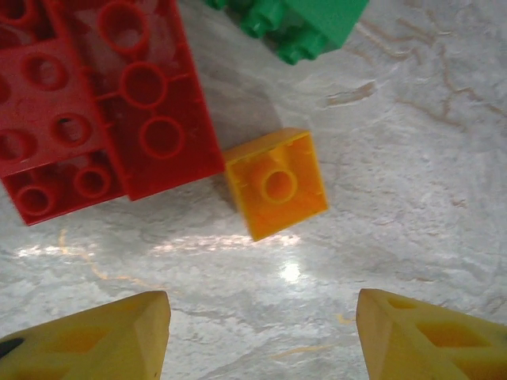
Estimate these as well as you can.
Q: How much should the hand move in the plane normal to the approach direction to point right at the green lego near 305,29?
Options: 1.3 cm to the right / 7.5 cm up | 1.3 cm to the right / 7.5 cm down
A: 1.3 cm to the right / 7.5 cm up
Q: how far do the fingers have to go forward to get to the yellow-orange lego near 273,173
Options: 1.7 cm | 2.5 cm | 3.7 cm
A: 3.7 cm
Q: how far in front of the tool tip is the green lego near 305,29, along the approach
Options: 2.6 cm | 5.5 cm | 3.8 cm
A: 3.8 cm
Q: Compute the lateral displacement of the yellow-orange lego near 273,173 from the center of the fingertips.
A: 0.4 cm to the right
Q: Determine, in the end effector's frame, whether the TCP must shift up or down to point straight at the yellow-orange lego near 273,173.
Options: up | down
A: up
